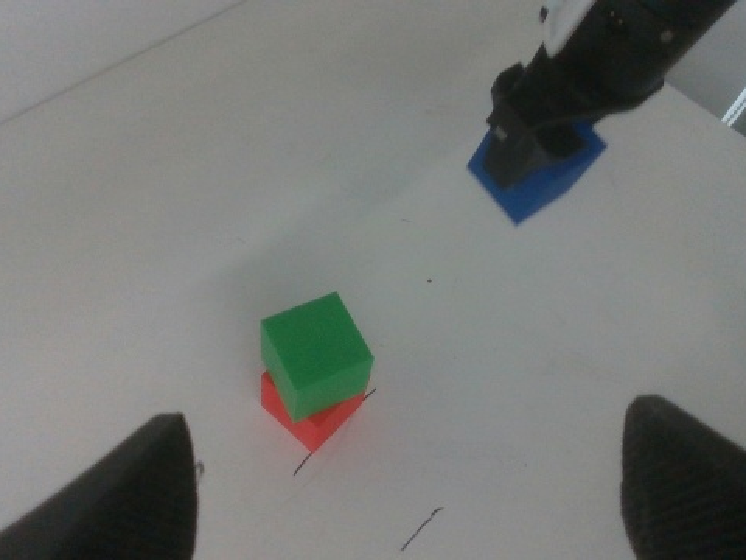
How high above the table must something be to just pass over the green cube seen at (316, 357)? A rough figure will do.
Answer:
~0.11 m
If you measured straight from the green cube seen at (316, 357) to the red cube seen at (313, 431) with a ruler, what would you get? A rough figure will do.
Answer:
~0.08 m
